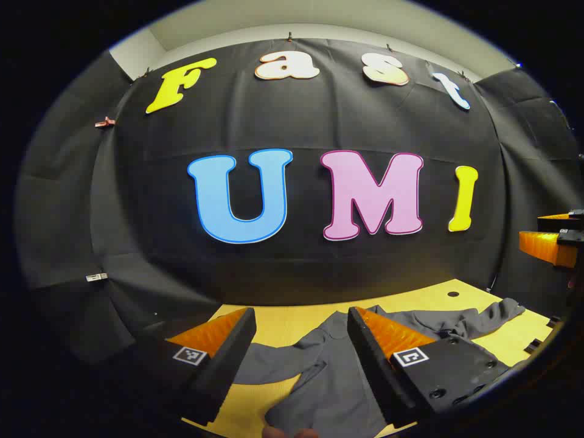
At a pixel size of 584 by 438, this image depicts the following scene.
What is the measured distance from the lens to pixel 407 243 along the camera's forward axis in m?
0.607

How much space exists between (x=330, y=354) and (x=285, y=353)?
123 mm

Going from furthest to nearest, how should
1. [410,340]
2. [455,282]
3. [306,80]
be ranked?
[455,282], [306,80], [410,340]

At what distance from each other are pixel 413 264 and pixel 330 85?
32.06 inches

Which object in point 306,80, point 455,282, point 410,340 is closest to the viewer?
point 410,340

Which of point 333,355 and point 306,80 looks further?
point 306,80

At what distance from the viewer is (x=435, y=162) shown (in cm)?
55.0

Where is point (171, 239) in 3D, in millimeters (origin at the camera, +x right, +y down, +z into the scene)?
(-435, 80, 601)

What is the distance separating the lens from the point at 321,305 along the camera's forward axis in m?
0.682

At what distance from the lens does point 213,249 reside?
61.3 centimetres

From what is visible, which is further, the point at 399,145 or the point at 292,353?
the point at 399,145

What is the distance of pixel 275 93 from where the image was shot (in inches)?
20.84

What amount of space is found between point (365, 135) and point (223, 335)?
0.663 metres

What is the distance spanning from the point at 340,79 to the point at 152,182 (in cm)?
79.6

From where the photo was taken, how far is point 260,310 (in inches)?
26.23

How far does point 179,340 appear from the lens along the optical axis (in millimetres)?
78

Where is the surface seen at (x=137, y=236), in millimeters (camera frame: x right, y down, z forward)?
(-616, 75, 593)

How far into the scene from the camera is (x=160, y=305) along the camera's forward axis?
0.579 m

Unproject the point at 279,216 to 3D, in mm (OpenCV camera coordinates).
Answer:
(-38, -10, 593)

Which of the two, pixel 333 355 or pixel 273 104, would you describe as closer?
pixel 333 355

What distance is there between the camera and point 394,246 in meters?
0.610

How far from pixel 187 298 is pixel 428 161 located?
1109mm

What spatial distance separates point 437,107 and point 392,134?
1.096ft
